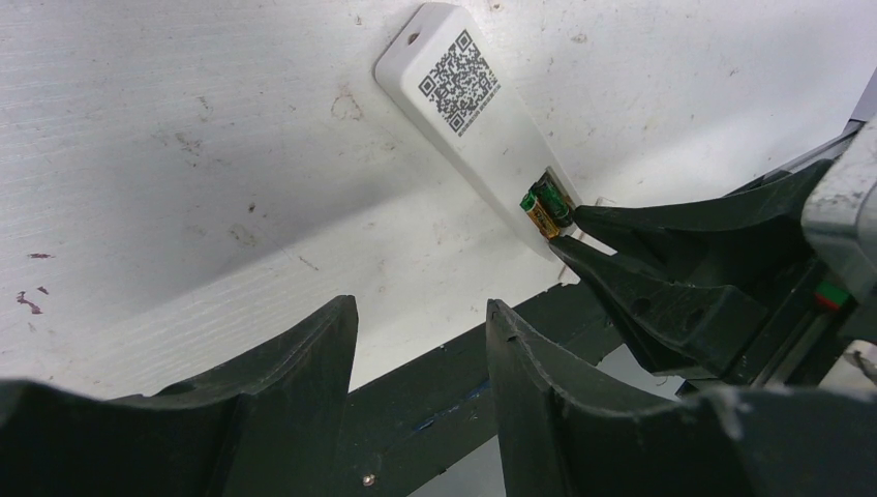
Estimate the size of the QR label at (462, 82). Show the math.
Real span ≈ 2.5 cm
Edges: (438, 112), (482, 58)
Apparent span = √((482 - 438)² + (112 - 58)²) = 70 px
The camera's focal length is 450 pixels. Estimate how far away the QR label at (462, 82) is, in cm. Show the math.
Distance = focal length × real span / apparent span = 450 × 2.5 / 70 = 16.1 cm
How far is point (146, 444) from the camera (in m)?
0.05
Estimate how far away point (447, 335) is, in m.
0.26
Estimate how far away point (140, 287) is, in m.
0.15
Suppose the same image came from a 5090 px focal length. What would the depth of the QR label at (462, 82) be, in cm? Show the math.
Distance = focal length × real span / apparent span = 5090 × 2.5 / 70 = 181.8 cm
